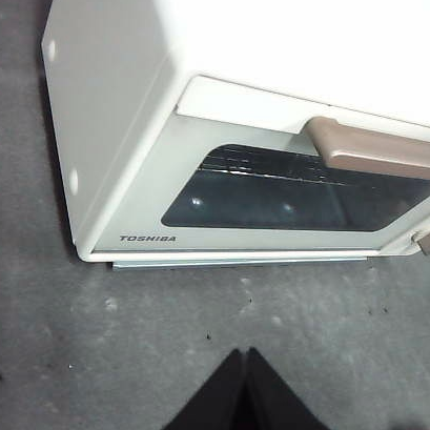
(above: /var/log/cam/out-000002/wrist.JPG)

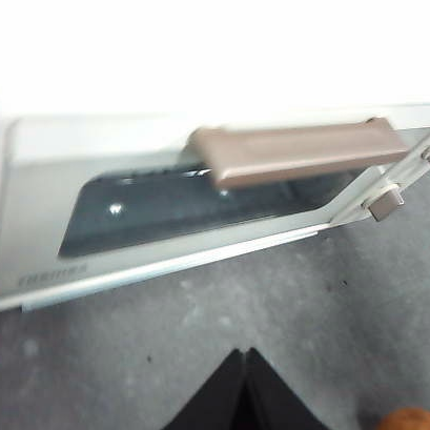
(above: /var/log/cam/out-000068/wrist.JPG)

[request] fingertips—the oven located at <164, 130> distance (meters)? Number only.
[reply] 0.117
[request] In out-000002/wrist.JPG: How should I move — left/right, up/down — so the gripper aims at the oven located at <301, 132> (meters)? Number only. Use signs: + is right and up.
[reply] +0.029, +0.039
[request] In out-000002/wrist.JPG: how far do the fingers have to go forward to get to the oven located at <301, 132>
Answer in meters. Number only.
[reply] 0.161
